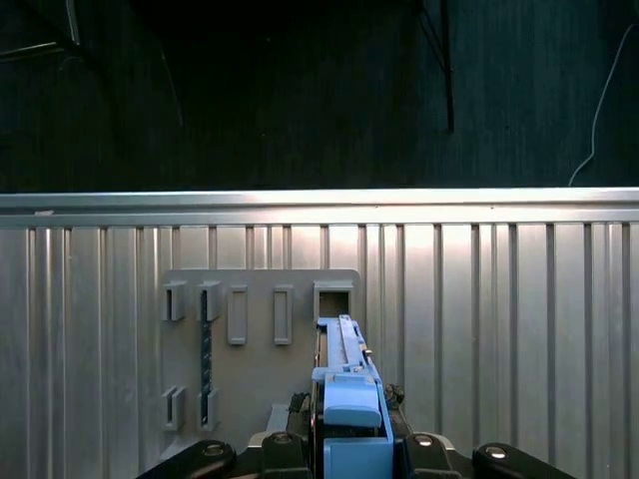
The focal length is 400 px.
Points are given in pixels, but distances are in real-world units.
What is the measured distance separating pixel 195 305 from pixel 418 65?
112.3 cm

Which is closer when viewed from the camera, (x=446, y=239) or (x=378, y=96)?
(x=446, y=239)

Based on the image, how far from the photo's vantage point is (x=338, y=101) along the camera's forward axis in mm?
1241

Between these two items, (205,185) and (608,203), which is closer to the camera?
(608,203)

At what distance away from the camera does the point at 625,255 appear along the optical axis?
1.356 ft

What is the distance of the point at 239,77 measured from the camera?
125.3cm

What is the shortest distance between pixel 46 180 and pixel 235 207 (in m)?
1.18

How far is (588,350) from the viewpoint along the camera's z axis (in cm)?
41.3

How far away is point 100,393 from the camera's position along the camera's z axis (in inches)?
16.61

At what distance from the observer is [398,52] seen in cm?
123.6

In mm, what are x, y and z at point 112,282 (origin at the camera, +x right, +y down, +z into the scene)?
(-222, 42, 421)

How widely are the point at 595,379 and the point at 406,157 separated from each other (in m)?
0.92

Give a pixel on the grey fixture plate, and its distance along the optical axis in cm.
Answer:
[255,370], 41.0 cm

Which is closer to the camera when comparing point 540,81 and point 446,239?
point 446,239

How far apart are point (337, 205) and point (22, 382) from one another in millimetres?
392

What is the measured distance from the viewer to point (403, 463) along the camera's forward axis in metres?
0.11

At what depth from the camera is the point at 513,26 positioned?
48.39 inches

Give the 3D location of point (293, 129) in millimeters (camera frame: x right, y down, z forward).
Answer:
(-83, -362, 1246)
